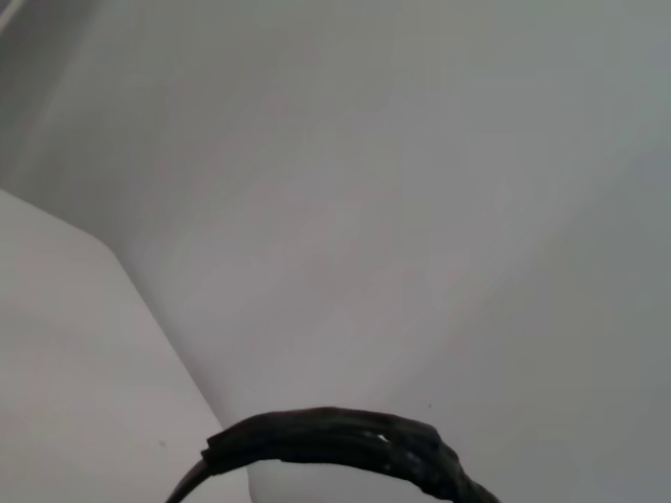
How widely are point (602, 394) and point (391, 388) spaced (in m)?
0.166

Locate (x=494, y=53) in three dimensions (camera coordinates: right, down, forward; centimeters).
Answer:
(13.9, -18.2, 58.5)

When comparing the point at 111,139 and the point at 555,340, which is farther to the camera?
the point at 111,139

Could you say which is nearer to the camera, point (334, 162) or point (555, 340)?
point (555, 340)

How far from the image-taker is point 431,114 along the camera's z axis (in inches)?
23.92

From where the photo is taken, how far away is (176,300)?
73.0cm

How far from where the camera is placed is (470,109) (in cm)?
58.2

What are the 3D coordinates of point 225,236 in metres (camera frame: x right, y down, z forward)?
(-0.133, -0.019, 0.723)

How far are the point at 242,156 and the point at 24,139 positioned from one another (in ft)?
1.917

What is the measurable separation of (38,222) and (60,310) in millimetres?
196

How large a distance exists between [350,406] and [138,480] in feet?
0.614

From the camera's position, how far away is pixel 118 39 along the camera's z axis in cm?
104.9

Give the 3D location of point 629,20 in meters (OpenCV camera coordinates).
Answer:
(0.229, -0.186, 0.513)

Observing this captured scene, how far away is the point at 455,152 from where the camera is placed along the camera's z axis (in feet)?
1.892

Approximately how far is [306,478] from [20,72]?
40.64 inches

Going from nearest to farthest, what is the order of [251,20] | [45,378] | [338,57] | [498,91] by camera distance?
1. [45,378]
2. [498,91]
3. [338,57]
4. [251,20]

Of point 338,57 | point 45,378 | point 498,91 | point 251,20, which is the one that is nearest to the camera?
point 45,378

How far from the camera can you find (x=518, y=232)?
51.5cm

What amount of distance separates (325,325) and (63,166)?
0.629 metres

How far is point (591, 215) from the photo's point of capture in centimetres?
48.4

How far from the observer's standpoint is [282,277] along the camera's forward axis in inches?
25.53

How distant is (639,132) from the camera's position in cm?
48.1
